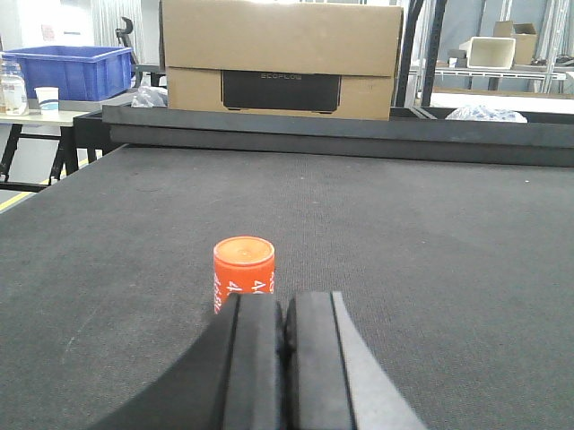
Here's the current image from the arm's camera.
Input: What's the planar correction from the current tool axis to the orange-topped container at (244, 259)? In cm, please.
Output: Move the gripper 2 centimeters left and 9 centimeters down.
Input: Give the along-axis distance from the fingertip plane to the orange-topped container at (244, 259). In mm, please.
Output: 181 millimeters ahead.
